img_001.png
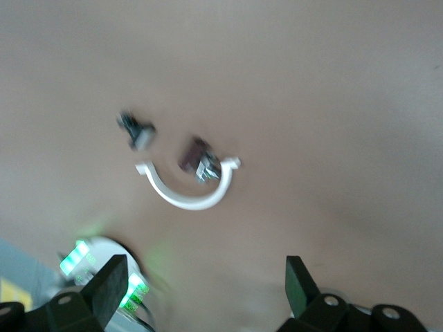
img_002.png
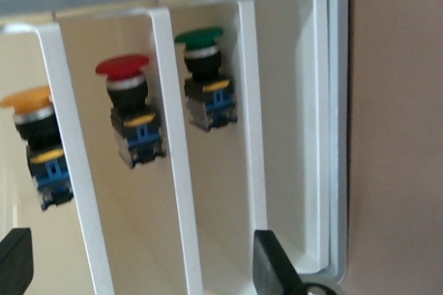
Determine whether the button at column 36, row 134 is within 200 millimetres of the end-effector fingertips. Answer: yes
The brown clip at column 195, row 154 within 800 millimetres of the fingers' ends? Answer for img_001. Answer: yes
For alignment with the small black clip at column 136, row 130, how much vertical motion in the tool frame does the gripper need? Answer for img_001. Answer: Nudge it 102 millimetres up.
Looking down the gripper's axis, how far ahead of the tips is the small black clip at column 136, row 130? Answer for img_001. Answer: About 320 millimetres along the axis.
